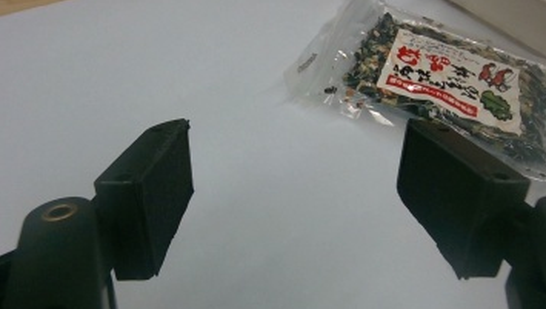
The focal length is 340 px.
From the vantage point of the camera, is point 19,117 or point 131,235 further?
point 19,117

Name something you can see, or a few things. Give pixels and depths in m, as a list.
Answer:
- packet (449, 88): 0.288 m
- tray (519, 2): 0.342 m

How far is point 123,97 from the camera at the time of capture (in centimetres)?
27.2

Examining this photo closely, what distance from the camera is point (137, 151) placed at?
0.09 metres

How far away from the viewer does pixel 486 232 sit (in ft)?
0.25

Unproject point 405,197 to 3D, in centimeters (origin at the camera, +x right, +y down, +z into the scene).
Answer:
(4.2, 1.3, 10.4)

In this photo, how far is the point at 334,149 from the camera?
258 millimetres

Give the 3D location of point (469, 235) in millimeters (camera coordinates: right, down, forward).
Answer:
(47, 19, 78)

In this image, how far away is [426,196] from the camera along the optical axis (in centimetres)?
9.4

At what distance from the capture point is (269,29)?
34.2 centimetres

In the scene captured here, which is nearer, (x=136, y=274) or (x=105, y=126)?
(x=136, y=274)

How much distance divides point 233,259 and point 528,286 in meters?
0.16

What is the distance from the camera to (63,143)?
0.24m

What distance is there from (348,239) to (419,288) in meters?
0.05

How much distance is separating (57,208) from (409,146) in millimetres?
94

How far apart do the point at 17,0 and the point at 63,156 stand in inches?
9.79

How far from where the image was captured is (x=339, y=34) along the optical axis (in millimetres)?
329

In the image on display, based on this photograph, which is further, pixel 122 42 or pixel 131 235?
pixel 122 42
